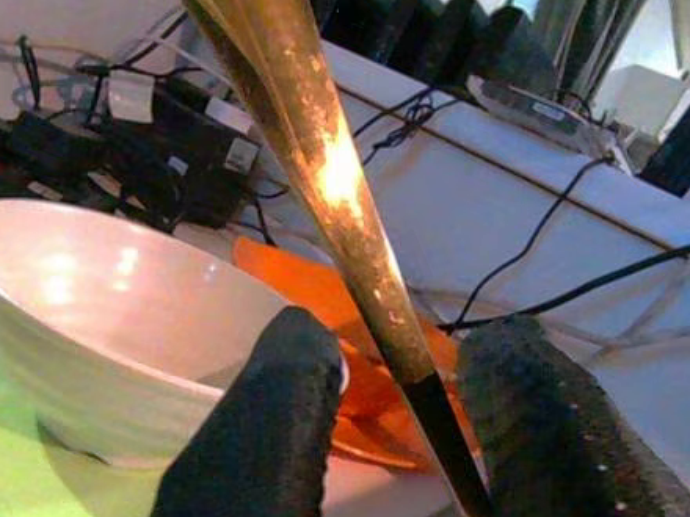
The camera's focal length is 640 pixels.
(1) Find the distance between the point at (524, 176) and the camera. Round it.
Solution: ~22 inches
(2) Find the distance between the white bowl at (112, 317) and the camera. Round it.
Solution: ~12 inches
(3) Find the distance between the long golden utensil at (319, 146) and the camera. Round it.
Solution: ~3 inches
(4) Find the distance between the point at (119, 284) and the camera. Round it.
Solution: ~12 inches
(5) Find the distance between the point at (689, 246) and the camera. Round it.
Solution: ~18 inches
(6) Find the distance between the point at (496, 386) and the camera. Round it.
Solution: ~3 inches
